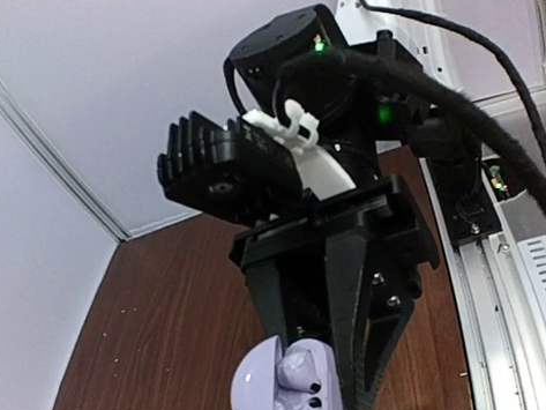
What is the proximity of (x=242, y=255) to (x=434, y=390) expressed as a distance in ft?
0.878

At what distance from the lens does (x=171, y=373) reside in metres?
0.515

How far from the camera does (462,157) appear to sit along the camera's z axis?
1.395 ft

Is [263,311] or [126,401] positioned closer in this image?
[263,311]

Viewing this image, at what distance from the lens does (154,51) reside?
2.106ft

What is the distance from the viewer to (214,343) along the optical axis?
52.1 cm

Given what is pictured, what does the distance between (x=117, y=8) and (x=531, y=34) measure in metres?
0.709

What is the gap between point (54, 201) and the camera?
2.625 feet

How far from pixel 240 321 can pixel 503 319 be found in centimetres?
34.4

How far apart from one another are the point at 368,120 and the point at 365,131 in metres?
0.011

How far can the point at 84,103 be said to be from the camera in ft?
2.377

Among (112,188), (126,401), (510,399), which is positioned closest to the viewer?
(510,399)

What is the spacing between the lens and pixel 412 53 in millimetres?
285

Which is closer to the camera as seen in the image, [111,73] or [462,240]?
[462,240]

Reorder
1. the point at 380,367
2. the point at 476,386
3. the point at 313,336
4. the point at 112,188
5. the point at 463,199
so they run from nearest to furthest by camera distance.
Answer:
the point at 380,367 → the point at 313,336 → the point at 476,386 → the point at 463,199 → the point at 112,188

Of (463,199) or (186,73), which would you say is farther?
(186,73)

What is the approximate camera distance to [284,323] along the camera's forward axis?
16.4 cm

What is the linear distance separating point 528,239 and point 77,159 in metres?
0.879

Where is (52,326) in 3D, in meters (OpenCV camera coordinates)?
(-0.460, 0.238, 0.688)

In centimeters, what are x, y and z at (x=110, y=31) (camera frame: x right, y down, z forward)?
(-29.5, -31.7, 62.1)

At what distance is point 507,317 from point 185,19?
634 millimetres

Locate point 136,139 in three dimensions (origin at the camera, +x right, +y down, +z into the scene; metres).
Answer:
(-0.282, -0.139, 0.769)

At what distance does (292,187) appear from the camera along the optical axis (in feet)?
0.486
